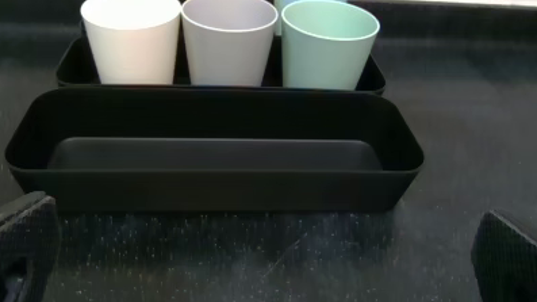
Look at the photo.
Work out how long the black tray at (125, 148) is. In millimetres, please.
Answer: 267 mm
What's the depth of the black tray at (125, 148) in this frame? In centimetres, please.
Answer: 33.3 cm
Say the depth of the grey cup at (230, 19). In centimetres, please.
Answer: 38.0 cm
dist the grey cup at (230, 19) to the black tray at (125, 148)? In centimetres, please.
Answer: 14.0 cm
